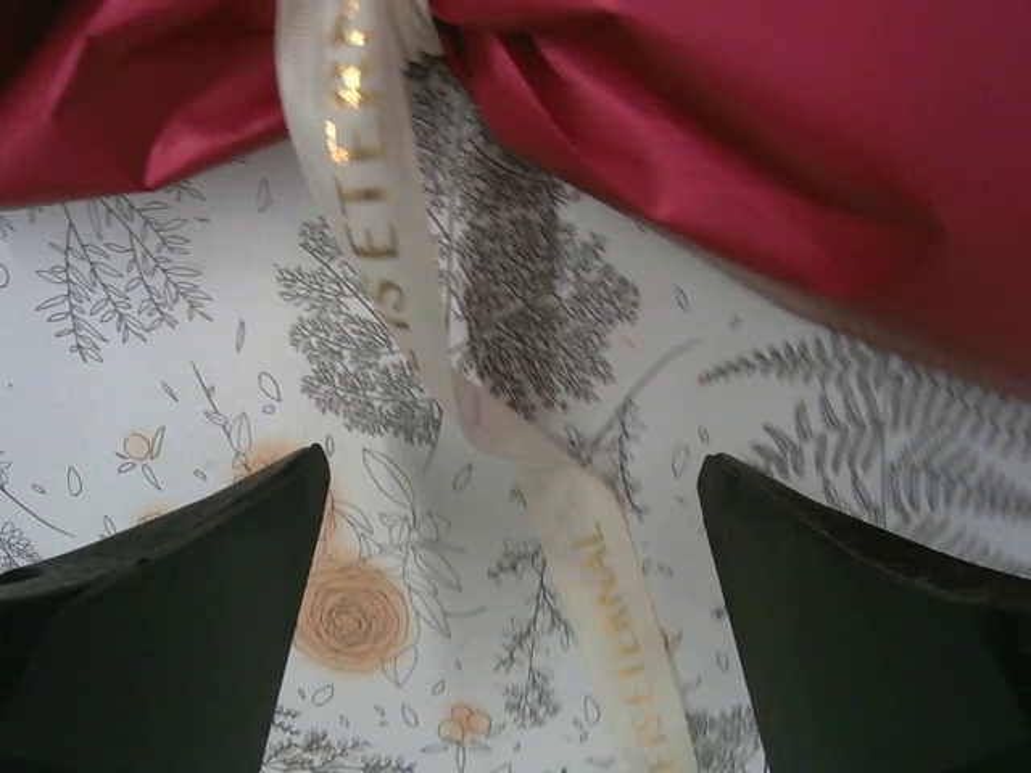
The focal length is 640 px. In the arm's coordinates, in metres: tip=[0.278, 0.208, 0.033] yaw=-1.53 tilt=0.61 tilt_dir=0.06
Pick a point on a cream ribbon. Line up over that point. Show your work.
Cream ribbon: at (339, 57)
Going straight down, the gripper lands at: (513, 434)
Error right in the image ≈ -0.026 m
Error up in the image ≈ 0.081 m
Image right, in the arm's axes = (cos(yaw), sin(yaw)) = (cos(-1.53), sin(-1.53)) = (0.041, -0.999)
Image up, in the arm's axes = (-sin(yaw), cos(yaw)) = (0.999, 0.041)
Move = error right * image right + error up * image up = -0.026 * (0.041, -0.999) + 0.081 * (0.999, 0.041) = (0.080, 0.029) m
Target = tip + move = (0.278, 0.208) + (0.080, 0.029) = (0.358, 0.237) m
Distance to move = sqrt(0.080^2 + 0.029^2) = 0.085 m
Lined up before moving (within 0.02 m)? 0.085 >= 0.02, so no
